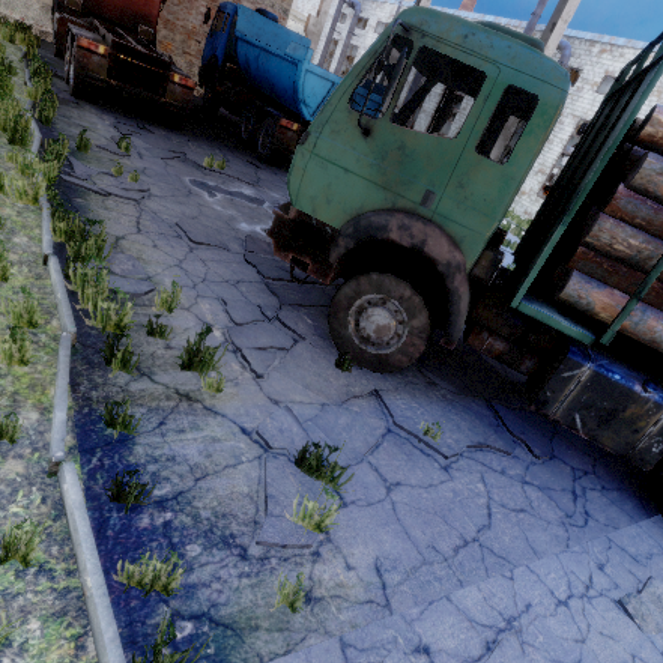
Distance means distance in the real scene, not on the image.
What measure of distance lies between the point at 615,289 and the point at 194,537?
4.39 metres

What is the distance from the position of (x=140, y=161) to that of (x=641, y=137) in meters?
8.96

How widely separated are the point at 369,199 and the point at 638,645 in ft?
15.5

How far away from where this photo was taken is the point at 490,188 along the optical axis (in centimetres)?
481

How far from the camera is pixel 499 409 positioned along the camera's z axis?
20.9ft

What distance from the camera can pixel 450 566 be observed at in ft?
12.2

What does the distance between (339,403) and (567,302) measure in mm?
2540

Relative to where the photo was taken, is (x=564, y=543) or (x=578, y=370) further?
(x=578, y=370)

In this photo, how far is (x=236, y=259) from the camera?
24.6ft

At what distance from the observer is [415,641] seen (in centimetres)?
304

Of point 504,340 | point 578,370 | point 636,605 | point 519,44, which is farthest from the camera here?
point 504,340

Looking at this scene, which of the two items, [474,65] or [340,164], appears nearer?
[474,65]

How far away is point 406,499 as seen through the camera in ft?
13.8

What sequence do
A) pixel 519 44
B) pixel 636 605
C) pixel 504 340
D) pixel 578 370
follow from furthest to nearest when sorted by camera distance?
1. pixel 504 340
2. pixel 578 370
3. pixel 519 44
4. pixel 636 605

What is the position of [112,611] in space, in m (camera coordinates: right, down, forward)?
(-1.12, 1.43, 2.43)

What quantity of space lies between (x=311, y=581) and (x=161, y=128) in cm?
1339

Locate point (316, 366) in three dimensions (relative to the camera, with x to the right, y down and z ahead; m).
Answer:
(-0.17, 0.41, 5.51)

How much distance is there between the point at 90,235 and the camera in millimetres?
5513

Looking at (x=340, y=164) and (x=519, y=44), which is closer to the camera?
(x=519, y=44)

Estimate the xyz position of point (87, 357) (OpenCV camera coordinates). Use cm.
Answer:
(-213, 23, 427)

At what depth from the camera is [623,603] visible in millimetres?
3990

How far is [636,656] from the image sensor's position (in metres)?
3.61

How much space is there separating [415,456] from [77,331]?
11.3 ft
